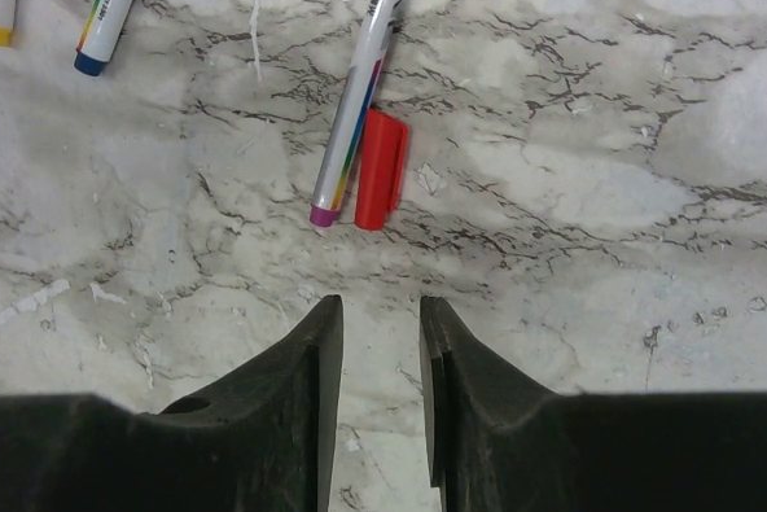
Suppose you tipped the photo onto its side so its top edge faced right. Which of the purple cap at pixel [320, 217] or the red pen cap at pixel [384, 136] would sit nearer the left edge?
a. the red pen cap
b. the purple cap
b. the purple cap
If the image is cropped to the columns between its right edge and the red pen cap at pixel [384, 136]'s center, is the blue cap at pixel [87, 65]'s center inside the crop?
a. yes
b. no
b. no
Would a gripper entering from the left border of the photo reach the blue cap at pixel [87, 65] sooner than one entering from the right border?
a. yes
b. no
a. yes
